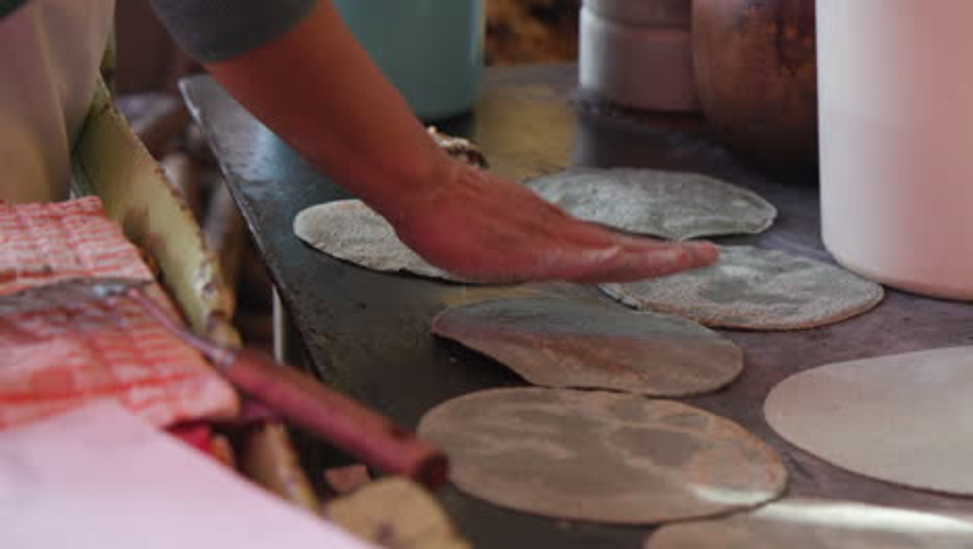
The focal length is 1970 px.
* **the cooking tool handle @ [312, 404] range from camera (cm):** 72.0
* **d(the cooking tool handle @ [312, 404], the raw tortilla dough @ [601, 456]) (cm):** 23.3
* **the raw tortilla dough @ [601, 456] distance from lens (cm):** 91.8
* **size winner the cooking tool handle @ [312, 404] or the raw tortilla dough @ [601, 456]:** raw tortilla dough
